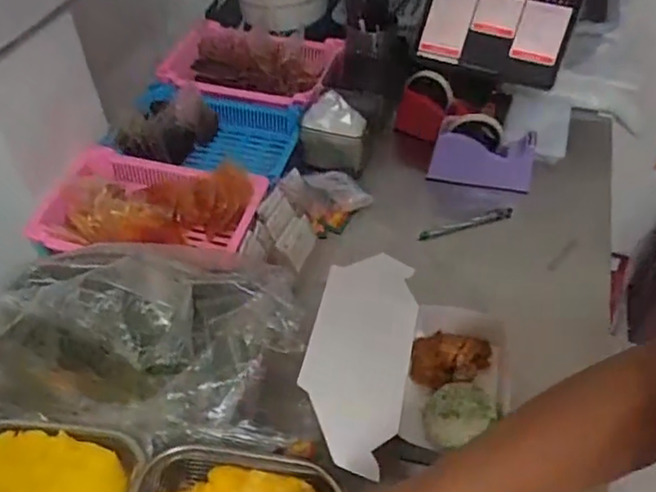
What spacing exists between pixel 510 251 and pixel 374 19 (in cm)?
52.6

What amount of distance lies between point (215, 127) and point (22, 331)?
54.4 centimetres

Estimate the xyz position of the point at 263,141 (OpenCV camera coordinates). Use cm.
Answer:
(-11.0, -18.0, 104.2)

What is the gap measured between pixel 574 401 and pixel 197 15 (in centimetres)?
98.7

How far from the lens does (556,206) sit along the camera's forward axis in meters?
1.119

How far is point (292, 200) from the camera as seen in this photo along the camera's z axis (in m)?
0.871

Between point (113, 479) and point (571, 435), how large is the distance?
0.451 meters

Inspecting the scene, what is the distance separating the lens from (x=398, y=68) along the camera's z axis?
1.118 metres

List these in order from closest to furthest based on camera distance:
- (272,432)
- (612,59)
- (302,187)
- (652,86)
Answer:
(272,432)
(302,187)
(612,59)
(652,86)

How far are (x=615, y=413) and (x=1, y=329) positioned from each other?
577 millimetres

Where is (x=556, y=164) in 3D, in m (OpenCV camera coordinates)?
(0.387, -0.139, 1.048)

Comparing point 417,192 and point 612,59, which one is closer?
point 417,192

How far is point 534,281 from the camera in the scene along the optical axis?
1296mm

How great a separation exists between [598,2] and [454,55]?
0.815 feet

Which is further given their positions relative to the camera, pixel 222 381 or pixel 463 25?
pixel 463 25

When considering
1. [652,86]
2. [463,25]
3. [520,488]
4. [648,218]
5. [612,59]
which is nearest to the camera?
[520,488]

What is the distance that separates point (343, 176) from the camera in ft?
3.026

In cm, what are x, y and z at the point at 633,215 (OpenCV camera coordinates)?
(78.8, -7.8, 159.7)

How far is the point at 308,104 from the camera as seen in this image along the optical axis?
1.002m

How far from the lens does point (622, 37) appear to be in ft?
3.792

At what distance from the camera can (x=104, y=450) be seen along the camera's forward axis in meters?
0.638

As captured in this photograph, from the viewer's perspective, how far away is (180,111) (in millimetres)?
974

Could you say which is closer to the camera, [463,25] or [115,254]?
[115,254]
